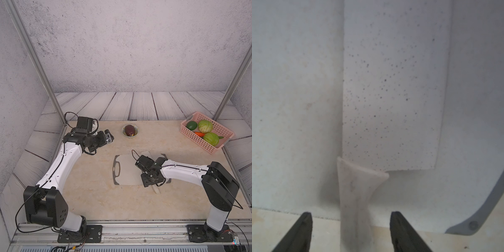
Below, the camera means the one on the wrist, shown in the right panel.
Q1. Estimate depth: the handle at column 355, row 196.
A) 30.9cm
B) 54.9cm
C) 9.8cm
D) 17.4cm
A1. C

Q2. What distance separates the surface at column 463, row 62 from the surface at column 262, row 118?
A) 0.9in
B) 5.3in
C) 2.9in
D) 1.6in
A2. B

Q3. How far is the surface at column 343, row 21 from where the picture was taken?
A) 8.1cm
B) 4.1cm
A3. A

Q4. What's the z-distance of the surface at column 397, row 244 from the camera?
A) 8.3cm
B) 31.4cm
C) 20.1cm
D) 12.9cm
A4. A

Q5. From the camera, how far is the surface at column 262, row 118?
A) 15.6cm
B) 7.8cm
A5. B

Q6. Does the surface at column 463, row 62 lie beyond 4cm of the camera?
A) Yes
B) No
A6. A

